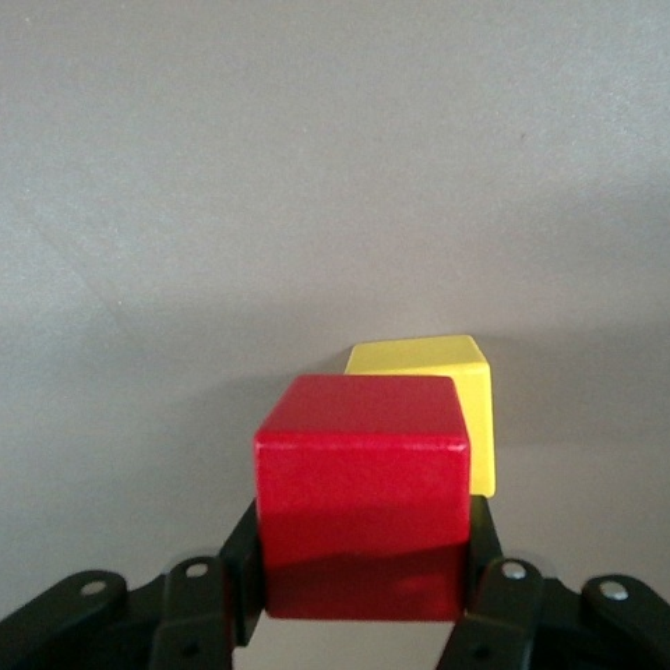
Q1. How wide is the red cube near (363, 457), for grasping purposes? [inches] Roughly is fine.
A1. 2 inches

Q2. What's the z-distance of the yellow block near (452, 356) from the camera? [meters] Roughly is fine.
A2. 0.20 meters

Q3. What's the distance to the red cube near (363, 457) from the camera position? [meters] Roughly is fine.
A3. 0.12 meters

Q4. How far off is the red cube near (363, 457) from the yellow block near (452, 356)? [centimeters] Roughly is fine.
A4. 9 centimeters

